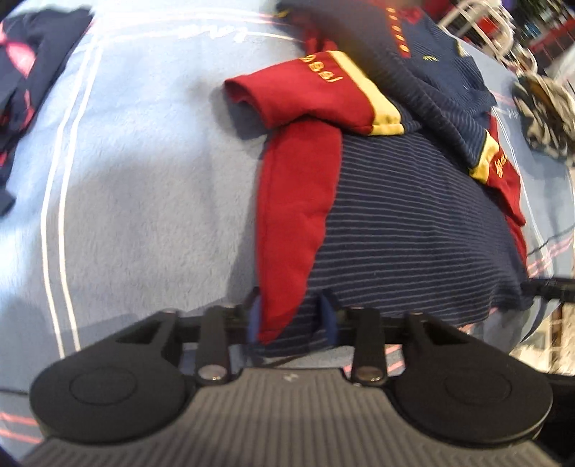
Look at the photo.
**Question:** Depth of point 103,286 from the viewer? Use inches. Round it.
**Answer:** 5 inches.

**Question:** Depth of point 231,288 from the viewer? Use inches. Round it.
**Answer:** 6 inches.

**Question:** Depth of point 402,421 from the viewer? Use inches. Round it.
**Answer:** 2 inches.

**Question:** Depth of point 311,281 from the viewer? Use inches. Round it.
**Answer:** 6 inches.

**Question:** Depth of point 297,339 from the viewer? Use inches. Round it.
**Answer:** 6 inches.

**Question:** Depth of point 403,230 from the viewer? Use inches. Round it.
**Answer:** 8 inches.

